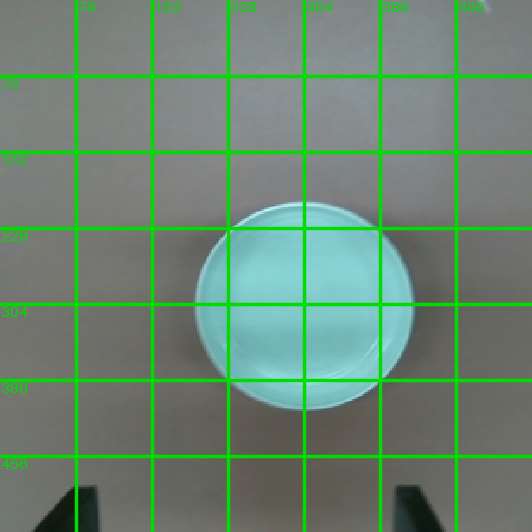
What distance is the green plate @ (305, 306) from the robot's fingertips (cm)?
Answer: 32.2 cm.
